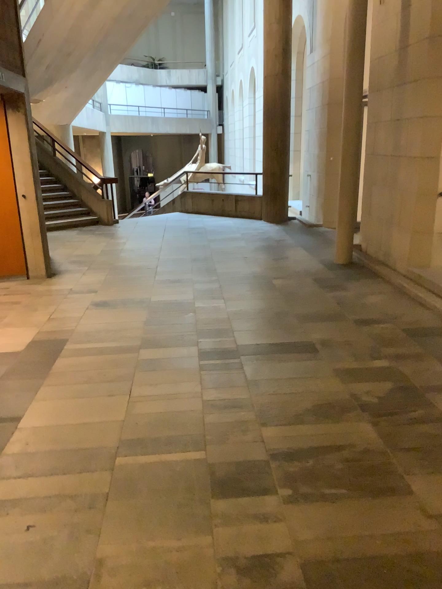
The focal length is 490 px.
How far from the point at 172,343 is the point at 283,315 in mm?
1110

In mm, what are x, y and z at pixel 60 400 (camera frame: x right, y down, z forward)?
(-997, 699, 3049)

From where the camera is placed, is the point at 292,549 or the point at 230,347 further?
the point at 230,347

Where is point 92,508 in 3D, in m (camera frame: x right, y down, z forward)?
(-0.55, 0.95, 2.11)

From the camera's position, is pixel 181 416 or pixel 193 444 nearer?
pixel 193 444

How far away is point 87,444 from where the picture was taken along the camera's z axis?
102 inches

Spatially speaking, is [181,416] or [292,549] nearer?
[292,549]

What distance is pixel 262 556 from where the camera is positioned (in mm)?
1841

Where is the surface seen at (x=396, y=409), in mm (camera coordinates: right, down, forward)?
(1019, 704, 2838)

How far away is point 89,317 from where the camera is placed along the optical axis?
451 centimetres

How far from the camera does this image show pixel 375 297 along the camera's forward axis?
15.9ft

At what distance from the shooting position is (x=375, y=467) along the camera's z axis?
2.35m

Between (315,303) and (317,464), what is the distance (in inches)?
98.0

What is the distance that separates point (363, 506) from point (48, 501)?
1.37 m

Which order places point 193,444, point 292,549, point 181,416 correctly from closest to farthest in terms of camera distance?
point 292,549, point 193,444, point 181,416

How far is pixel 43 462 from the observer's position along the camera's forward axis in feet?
7.99

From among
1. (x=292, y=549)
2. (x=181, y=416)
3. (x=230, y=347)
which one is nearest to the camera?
(x=292, y=549)

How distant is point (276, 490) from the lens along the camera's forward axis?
219 centimetres

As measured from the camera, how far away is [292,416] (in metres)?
2.80

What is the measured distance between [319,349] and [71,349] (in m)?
1.92

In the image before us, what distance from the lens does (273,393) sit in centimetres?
308

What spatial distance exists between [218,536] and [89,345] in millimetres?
2279

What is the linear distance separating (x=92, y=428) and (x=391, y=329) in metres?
2.56
